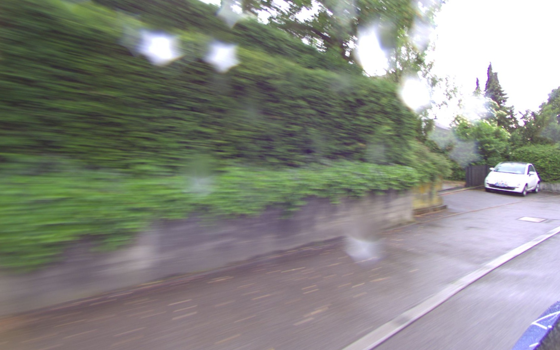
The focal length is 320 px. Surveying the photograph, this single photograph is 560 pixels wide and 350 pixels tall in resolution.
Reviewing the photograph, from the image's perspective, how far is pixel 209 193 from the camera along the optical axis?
14.3 ft

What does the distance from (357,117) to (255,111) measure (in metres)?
2.84

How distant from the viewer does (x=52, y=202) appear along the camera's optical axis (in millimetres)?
3261

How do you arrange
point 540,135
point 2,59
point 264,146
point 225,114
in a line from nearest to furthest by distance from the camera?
point 2,59
point 225,114
point 264,146
point 540,135

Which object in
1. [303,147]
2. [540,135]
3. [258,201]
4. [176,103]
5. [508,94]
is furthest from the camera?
[508,94]

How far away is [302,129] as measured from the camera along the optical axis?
648 centimetres

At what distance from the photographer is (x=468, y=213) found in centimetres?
926

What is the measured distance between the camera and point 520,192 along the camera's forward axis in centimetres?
1487

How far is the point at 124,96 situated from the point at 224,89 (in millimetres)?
1475

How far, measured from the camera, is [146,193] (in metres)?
3.86

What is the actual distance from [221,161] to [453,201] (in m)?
8.81

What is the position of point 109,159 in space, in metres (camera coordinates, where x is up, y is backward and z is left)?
(0.19, -4.13, 2.19)

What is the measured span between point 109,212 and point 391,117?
6.77 m

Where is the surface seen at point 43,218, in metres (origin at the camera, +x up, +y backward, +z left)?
(-0.40, -3.14, 2.28)

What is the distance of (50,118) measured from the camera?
359cm

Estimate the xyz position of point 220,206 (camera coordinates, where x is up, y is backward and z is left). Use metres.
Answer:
(-0.41, -4.39, 0.81)

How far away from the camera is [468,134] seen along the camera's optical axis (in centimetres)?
1799

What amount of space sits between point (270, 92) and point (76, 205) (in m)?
3.40

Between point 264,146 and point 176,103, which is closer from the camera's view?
point 176,103

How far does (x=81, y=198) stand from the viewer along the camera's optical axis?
11.2 feet

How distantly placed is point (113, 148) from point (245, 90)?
2144 millimetres

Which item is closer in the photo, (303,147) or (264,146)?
(264,146)
